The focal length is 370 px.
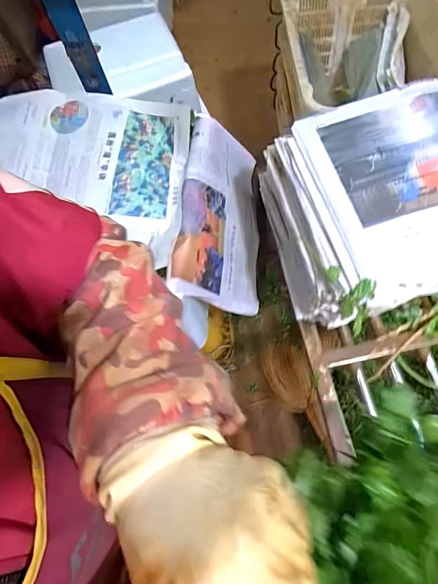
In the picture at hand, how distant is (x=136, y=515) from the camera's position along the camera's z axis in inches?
7.29

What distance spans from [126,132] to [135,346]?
572 mm

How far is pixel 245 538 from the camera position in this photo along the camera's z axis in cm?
15.9

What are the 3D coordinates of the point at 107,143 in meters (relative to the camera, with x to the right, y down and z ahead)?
(-0.203, -0.278, 0.682)

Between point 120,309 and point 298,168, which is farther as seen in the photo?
point 298,168

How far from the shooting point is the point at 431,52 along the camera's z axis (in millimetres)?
982

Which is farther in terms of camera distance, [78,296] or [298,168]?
[298,168]

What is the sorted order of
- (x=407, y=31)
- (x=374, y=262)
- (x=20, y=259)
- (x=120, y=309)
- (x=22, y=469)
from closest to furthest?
(x=22, y=469), (x=20, y=259), (x=120, y=309), (x=374, y=262), (x=407, y=31)

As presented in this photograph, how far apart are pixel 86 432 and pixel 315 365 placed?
17.95 inches

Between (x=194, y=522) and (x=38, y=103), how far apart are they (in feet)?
2.64

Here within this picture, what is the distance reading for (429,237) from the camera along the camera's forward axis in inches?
18.13

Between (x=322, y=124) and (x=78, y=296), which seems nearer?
(x=78, y=296)

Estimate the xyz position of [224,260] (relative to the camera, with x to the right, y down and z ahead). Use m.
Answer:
(0.012, -0.064, 0.705)

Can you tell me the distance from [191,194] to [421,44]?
0.93 metres

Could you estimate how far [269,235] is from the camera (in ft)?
3.64

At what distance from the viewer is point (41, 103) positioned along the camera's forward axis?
0.73 meters

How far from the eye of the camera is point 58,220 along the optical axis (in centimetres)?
29.4

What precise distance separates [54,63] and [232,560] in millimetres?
1700

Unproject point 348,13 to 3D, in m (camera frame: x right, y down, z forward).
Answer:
(0.452, -0.977, 1.197)

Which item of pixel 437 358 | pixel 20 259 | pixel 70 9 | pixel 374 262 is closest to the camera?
pixel 20 259

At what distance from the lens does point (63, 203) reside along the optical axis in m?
0.31

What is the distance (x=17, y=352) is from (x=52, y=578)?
13.3cm

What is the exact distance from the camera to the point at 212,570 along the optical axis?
0.15 metres
